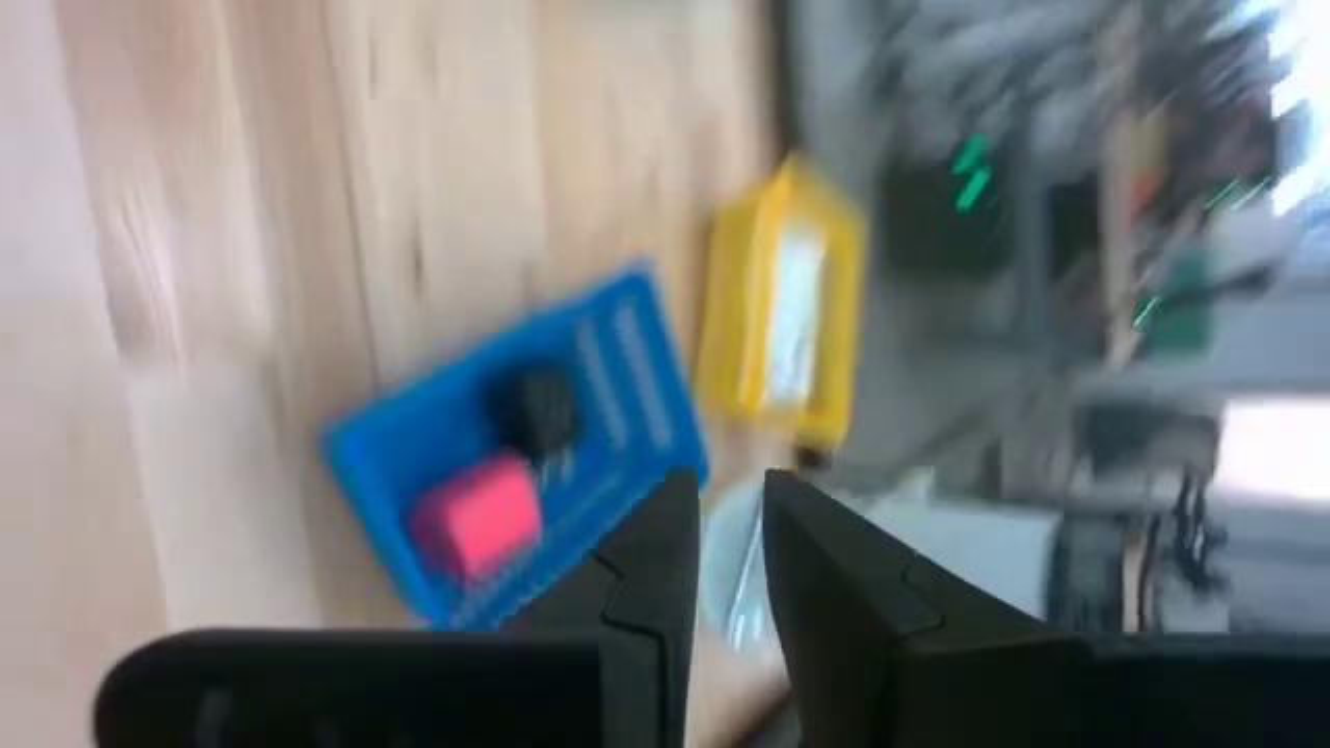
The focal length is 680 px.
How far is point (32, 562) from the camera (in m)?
0.180
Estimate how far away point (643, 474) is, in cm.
31.3
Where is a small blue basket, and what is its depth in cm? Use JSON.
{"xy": [418, 437], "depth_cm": 26.3}
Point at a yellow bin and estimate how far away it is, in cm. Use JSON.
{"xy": [778, 352], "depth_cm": 40.3}
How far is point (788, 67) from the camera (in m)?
0.459
